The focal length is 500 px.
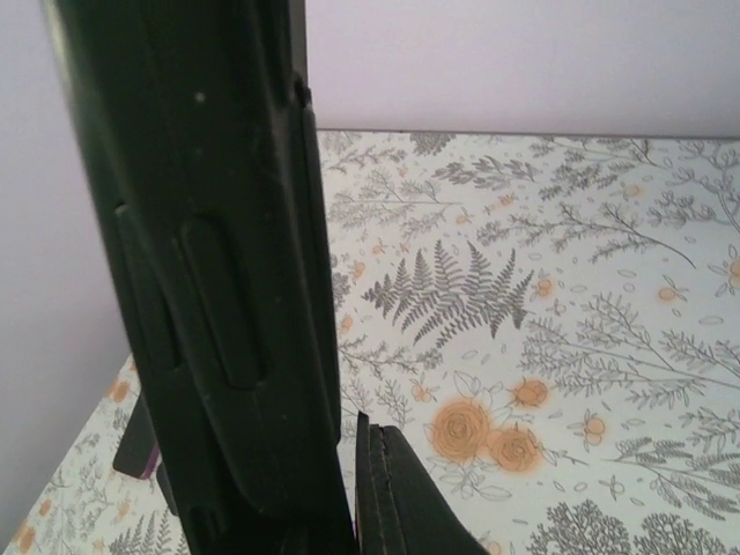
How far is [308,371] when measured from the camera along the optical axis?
48 mm

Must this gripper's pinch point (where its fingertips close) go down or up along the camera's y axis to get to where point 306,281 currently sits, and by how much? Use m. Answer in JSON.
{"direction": "up", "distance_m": 0.034}

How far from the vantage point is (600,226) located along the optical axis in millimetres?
380

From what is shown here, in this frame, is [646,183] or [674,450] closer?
[674,450]

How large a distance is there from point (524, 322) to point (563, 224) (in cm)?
8.5

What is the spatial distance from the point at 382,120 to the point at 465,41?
0.603 ft

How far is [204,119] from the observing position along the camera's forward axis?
3.6 centimetres

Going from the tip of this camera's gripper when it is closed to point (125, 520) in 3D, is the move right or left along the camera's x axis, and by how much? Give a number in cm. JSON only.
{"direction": "left", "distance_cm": 25.1}

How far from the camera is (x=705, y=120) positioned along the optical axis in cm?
36.8

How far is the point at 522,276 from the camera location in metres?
0.394

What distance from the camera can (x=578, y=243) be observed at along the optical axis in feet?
1.255

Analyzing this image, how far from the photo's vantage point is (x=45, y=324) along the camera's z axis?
2.028 feet

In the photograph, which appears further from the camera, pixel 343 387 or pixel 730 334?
pixel 343 387

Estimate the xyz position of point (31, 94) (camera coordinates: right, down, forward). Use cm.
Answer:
(-39.7, -21.5, 55.2)

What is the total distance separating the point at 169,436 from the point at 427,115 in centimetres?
51.7

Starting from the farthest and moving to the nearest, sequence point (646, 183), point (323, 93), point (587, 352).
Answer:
point (323, 93) > point (646, 183) > point (587, 352)

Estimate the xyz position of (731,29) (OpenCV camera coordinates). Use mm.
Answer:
(208, -143, 302)

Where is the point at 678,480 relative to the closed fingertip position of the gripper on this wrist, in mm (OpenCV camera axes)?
(173, 76, 185)

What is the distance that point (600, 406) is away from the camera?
1.047 ft

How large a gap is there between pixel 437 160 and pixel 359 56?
12.9 centimetres

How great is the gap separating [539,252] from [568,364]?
0.095 metres

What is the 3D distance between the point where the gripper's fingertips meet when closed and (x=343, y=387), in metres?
0.344

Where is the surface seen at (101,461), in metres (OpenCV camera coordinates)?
(-0.321, 0.220, 0.565)

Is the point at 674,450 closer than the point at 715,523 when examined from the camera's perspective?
No

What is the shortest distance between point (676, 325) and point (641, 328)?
0.064ft

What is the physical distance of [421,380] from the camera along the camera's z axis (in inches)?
15.57

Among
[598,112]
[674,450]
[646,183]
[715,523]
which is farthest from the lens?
[598,112]
